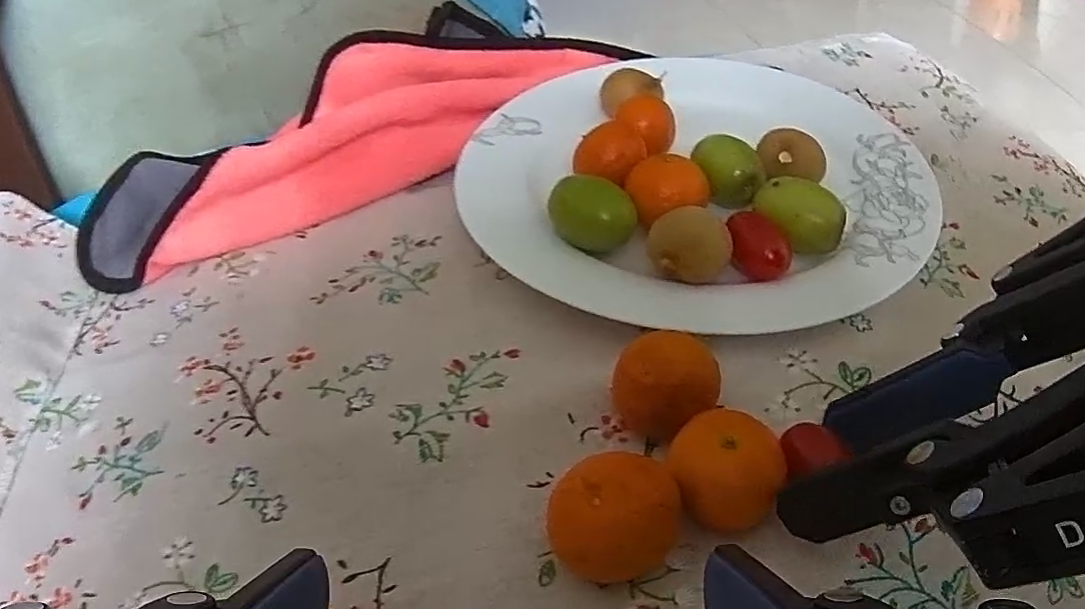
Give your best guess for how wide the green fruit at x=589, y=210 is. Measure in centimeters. 3.3 cm
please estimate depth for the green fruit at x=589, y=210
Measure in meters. 0.263 m
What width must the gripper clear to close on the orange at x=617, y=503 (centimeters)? 3.3 cm
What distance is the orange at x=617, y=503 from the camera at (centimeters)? 17.7 cm
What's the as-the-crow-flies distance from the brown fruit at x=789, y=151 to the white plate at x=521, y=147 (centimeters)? 11.7 cm
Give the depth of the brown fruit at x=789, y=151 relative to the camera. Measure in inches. 10.8 in
